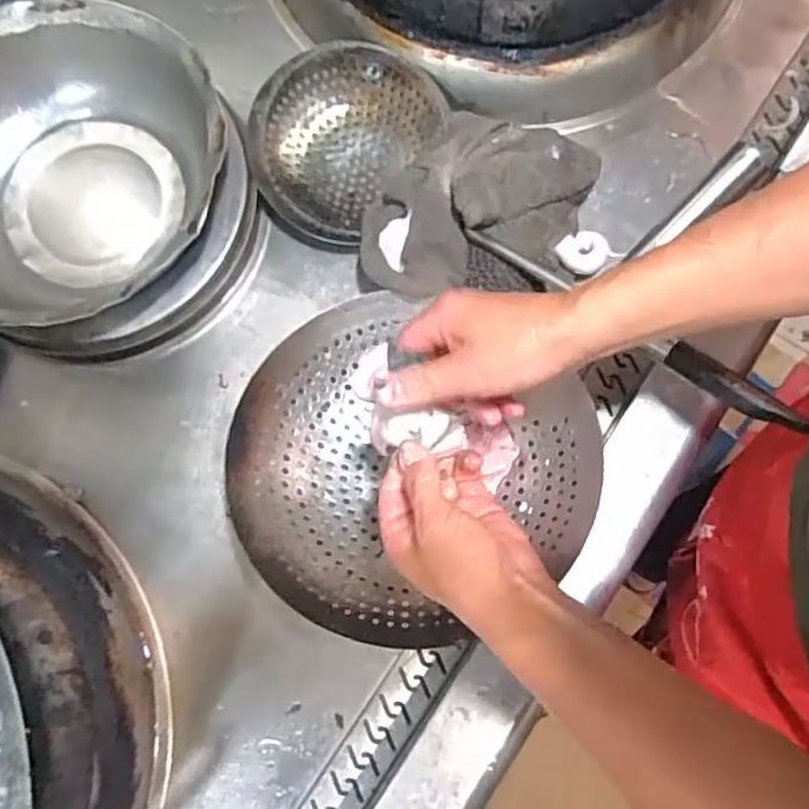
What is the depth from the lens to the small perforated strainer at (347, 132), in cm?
67.9
